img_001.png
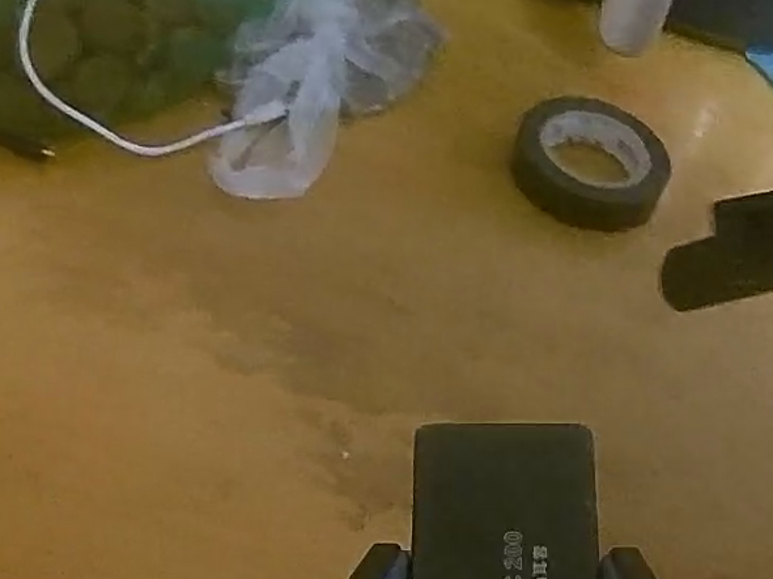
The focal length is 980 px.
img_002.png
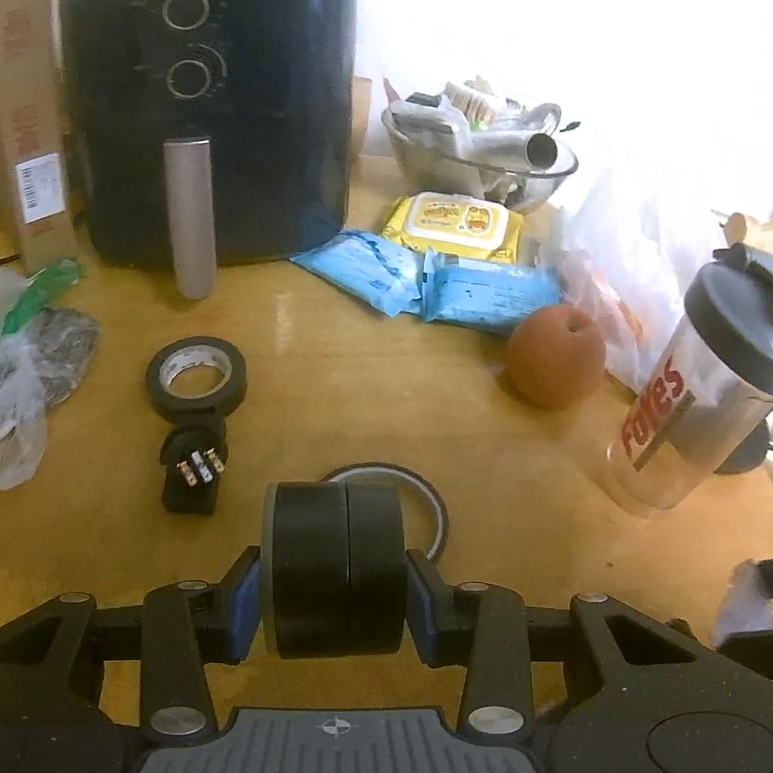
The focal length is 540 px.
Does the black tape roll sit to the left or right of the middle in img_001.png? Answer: right
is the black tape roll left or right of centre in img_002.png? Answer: left
